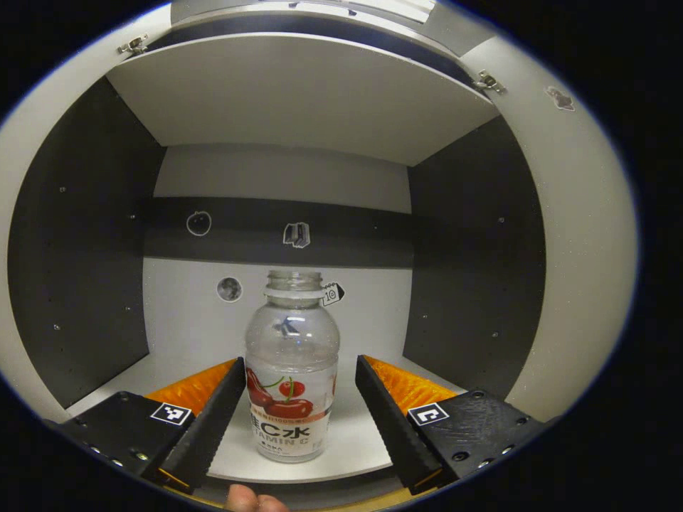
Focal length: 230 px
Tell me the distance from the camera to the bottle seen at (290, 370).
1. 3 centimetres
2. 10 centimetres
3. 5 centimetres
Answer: 2
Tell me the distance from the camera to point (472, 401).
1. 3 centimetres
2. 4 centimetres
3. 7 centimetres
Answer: 3
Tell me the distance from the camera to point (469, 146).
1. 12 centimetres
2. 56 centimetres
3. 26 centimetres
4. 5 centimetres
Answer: 3
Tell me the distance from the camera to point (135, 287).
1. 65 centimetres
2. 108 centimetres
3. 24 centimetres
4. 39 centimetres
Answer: 3
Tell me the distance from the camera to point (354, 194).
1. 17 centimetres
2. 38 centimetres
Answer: 2
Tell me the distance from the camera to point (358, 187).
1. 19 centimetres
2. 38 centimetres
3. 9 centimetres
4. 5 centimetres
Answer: 2
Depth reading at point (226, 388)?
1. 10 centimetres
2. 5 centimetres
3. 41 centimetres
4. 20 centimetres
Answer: 1
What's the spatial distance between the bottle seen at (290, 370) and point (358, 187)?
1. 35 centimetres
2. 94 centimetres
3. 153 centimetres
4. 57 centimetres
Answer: 1
